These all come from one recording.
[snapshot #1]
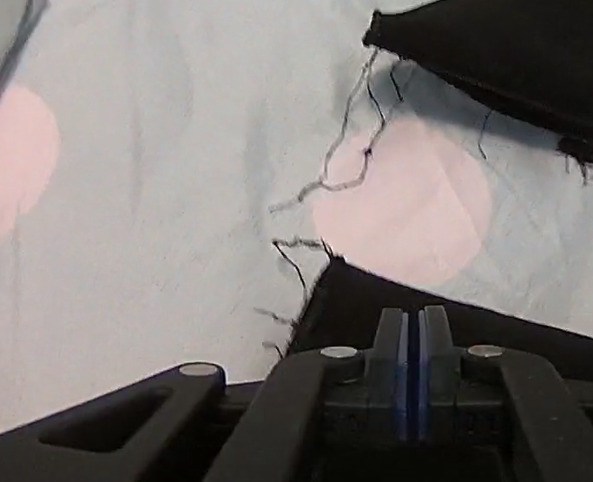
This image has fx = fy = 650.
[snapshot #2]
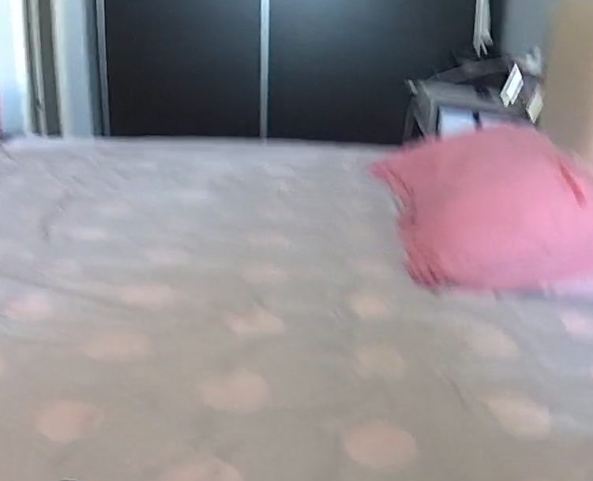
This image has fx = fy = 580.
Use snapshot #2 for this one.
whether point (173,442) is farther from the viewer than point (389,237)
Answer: No.
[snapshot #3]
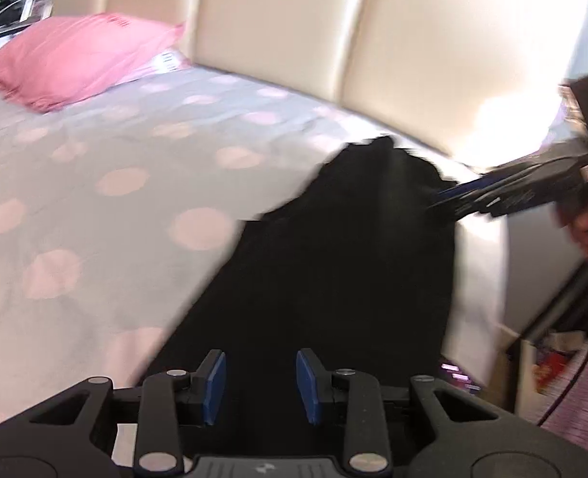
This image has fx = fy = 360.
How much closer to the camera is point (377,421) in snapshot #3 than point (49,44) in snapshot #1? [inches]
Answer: 7.5 inches.
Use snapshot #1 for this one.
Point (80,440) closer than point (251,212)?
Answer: Yes.
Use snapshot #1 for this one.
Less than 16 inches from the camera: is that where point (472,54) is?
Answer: Yes.
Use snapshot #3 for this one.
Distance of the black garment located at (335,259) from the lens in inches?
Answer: Approx. 12.6 inches.
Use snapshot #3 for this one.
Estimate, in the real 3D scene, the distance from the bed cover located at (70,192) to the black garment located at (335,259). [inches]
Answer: Approx. 13.9 inches.
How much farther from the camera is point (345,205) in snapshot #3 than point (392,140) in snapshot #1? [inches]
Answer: 4.9 inches.
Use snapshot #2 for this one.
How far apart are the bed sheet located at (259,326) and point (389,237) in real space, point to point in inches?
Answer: Approx. 15.2 inches.
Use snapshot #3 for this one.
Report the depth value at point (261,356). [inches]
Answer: Approx. 9.8 inches.
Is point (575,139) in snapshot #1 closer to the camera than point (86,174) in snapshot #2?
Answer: Yes.
